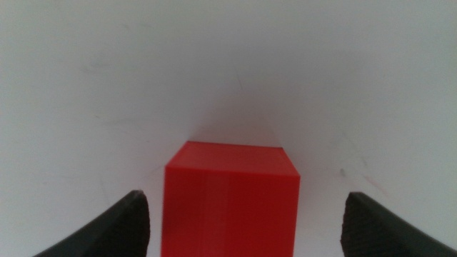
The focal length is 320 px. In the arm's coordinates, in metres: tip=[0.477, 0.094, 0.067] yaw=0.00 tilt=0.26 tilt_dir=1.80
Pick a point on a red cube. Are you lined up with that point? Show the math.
Red cube: pixel (230, 200)
Where the gripper would land: (246, 214)
Gap right in the image ≈ -0.006 m
Gap up in the image ≈ 0.005 m
Image right, in the arm's axes = (cos(yaw), sin(yaw)) = (cos(0.00), sin(0.00)) = (1.000, 0.000)
Image up, in the arm's axes = (-sin(yaw), cos(yaw)) = (0.000, 1.000)
Move = gap right × image right + gap up × image up = -0.006 × (1.000, 0.000) + 0.005 × (0.000, 1.000) = (-0.006, 0.005) m
New position = tip + move = (0.477, 0.094) + (-0.006, 0.005) = (0.471, 0.099) m
Length of the move = √((-0.006)² + 0.005²) = 0.008 m
Lined up (within 0.02 m)? 0.008 < 0.02, so yes
